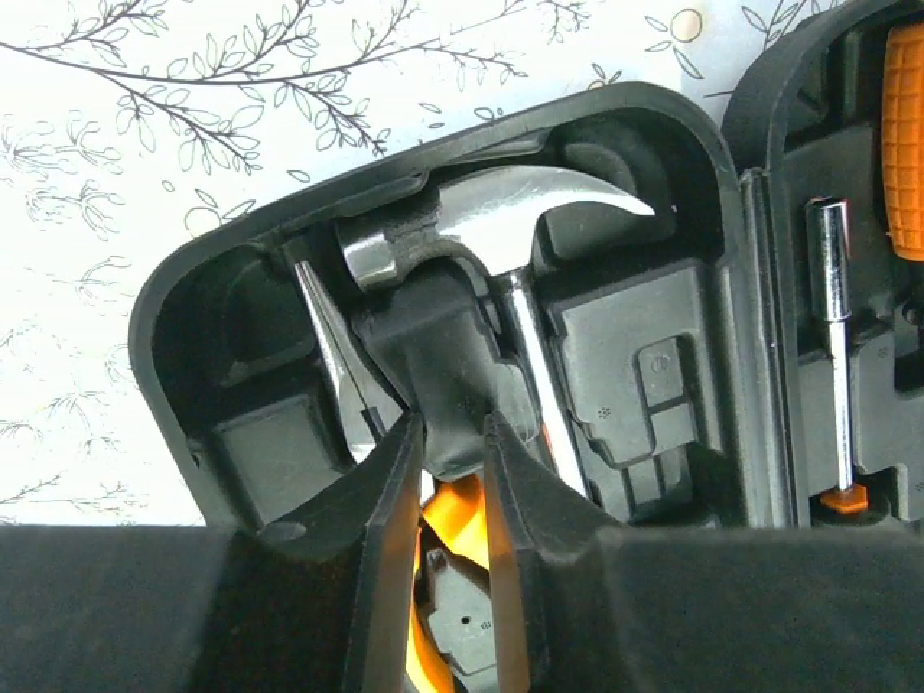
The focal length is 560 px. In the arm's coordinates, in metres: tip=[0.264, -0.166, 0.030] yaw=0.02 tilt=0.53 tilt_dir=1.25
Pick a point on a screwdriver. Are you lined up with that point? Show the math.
Screwdriver: pixel (826, 212)
Spot straight below the gripper: (450, 424)
Error right in the image ≈ 0.099 m
Error up in the image ≈ 0.054 m
Image right, in the arm's axes = (cos(yaw), sin(yaw)) = (cos(0.02), sin(0.02)) = (1.000, 0.020)
Image up, in the arm's axes = (-sin(yaw), cos(yaw)) = (-0.020, 1.000)
Move = error right * image right + error up * image up = 0.099 * (1.000, 0.020) + 0.054 * (-0.020, 1.000) = (0.098, 0.056) m
Goal = tip + move = (0.264, -0.166) + (0.098, 0.056) = (0.362, -0.110) m
Length of the move = sqrt(0.098^2 + 0.056^2) = 0.113 m
Lined up (within 0.02 m)? 0.113 >= 0.02, so no
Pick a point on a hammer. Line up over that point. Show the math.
Hammer: pixel (482, 215)
Spot straight below the gripper: (450, 424)
Error right in the image ≈ 0.007 m
Error up in the image ≈ 0.055 m
Image right, in the arm's axes = (cos(yaw), sin(yaw)) = (cos(0.02), sin(0.02)) = (1.000, 0.020)
Image up, in the arm's axes = (-sin(yaw), cos(yaw)) = (-0.020, 1.000)
Move = error right * image right + error up * image up = 0.007 * (1.000, 0.020) + 0.055 * (-0.020, 1.000) = (0.006, 0.055) m
Goal = tip + move = (0.264, -0.166) + (0.006, 0.055) = (0.270, -0.111) m
Length of the move = sqrt(0.006^2 + 0.055^2) = 0.055 m
Already lined up (within 0.02 m)? 0.055 >= 0.02, so no
